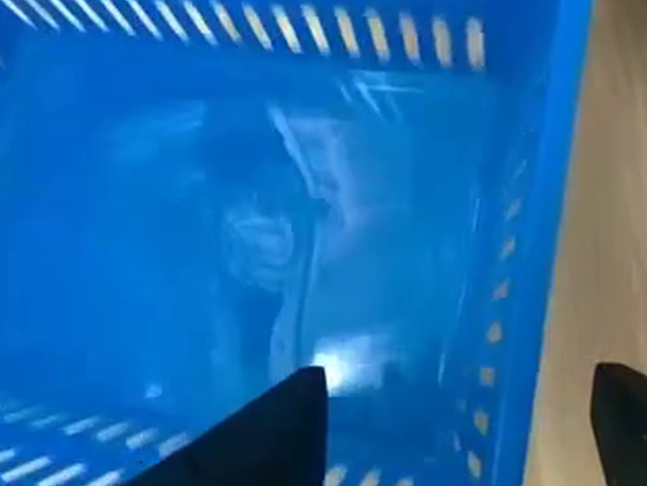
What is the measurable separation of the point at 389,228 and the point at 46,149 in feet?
0.304

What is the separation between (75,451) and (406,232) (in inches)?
3.31

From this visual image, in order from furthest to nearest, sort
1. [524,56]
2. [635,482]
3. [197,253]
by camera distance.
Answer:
[197,253]
[524,56]
[635,482]

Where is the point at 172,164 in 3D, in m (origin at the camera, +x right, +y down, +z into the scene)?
(-0.037, -0.019, 0.173)

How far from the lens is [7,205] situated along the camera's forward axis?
0.598 ft

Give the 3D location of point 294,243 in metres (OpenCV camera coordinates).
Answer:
(-0.006, 0.000, 0.161)

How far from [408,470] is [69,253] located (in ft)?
0.328

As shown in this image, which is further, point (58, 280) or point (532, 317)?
point (58, 280)

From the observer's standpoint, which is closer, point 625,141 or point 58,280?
point 625,141

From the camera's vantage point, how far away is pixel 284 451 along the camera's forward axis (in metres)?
0.078

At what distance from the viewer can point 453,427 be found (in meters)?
0.142

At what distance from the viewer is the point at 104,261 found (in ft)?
0.566

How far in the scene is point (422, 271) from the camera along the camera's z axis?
0.498ft

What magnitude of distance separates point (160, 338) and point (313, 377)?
7.5cm

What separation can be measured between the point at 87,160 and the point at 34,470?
8.2 centimetres

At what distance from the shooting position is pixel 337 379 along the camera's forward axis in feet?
0.499

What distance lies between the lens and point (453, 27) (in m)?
0.144

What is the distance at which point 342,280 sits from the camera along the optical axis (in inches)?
6.15

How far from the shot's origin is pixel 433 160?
15.6 centimetres

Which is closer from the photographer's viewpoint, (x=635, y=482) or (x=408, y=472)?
(x=635, y=482)

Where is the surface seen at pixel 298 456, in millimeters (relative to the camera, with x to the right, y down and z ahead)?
(-3, 27, 84)

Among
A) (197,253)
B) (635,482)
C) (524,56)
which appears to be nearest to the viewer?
(635,482)
